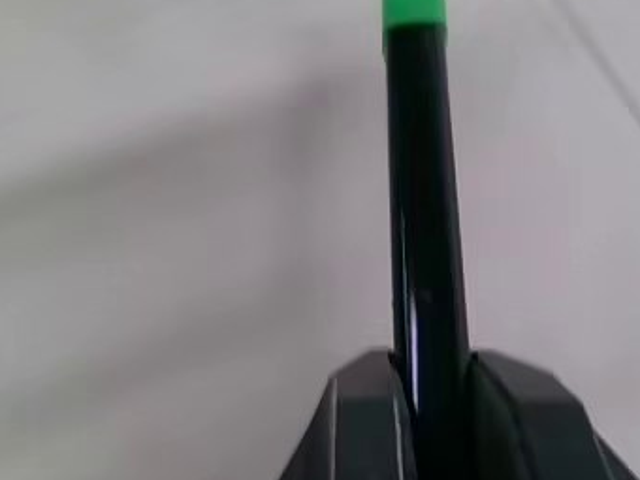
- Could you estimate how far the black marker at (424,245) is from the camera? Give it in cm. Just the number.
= 9.6
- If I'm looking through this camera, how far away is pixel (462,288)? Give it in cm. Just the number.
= 9.5
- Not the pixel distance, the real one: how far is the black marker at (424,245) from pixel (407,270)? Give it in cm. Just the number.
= 0.4
